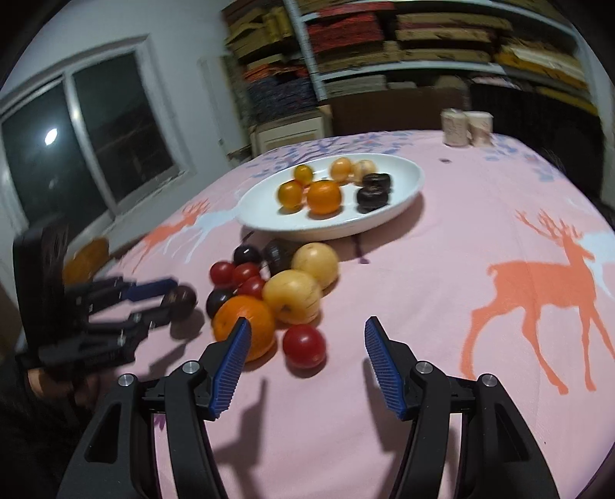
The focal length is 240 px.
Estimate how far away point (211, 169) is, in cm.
145.8
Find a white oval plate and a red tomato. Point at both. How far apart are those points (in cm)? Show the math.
White oval plate: at (261, 212), depth ~ 33.0 cm
Red tomato: at (304, 345), depth ~ 13.6 cm
Difference across the image ~ 13.8 cm
Depth difference = 33.0 - 13.6 = 19.4 cm
Total distance = sqrt(difference across the image**2 + depth difference**2) = sqrt(13.8**2 + 19.4**2) = 23.8 cm
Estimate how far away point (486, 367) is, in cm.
10.5
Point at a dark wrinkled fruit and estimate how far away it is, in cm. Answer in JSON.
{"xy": [372, 179], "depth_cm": 28.3}
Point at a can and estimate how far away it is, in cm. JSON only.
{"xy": [453, 118], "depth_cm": 39.0}
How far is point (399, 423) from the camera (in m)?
0.10
